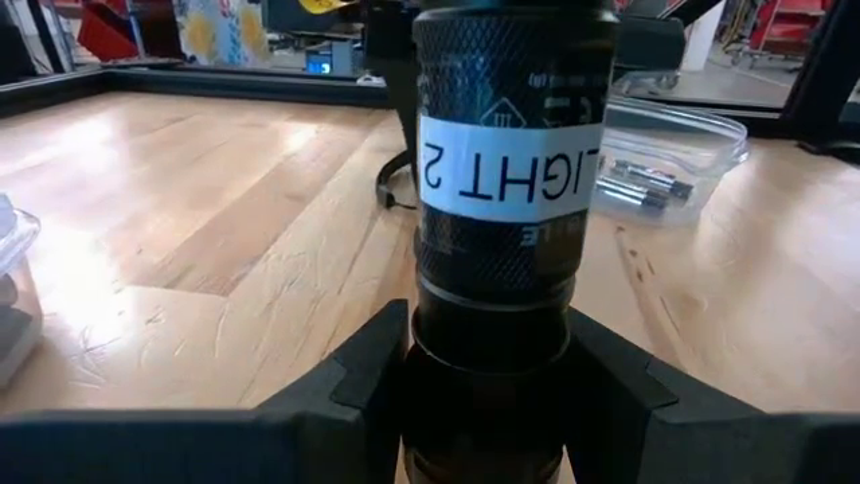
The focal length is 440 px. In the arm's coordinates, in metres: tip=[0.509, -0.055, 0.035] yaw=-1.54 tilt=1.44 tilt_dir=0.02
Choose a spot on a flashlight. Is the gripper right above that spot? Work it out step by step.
Flashlight: at (512, 175)
Where the gripper would land: (459, 439)
Offset right in the picture ≈ -0.002 m
Offset up in the picture ≈ -0.029 m, ignoring height (the point only appears above the landing spot because of the viewpoint)
Picture right, in the arm's axes = (cos(yaw), sin(yaw)) = (cos(-1.54), sin(-1.54)) = (0.031, -1.000)
Picture up, in the arm's axes = (-sin(yaw), cos(yaw)) = (1.000, 0.031)
Move = offset right × picture right + offset up × picture up = -0.002 × (0.031, -1.000) + (-0.029) × (1.000, 0.031) = (-0.029, 0.001) m
Target = tip + move = (0.509, -0.055) + (-0.029, 0.001) = (0.480, -0.054) m
Length of the move = √((-0.029)² + 0.001²) = 0.029 m
Lined up (within 0.02 m)? 0.029 ≥ 0.02, so no
